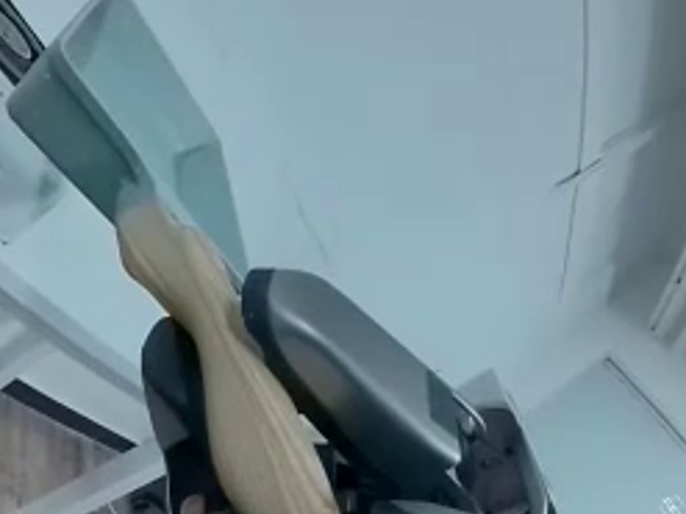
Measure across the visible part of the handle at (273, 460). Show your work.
Real size ≈ 2.5 cm
Edge pixels: (219, 482), (313, 445)
Apparent size = sqrt((313 - 219)^2 + (482 - 445)^2) = 101 px
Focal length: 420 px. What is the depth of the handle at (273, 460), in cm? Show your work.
Depth = focal length * real size / apparent size = 420 * 2.5 / 101 = 10.4 cm
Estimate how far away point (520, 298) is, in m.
1.981
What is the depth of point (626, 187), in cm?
176.5
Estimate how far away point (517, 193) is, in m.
1.473
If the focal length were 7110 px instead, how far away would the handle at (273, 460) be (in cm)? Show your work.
Depth = focal length * real size / apparent size = 7110 * 2.5 / 101 = 176.0 cm
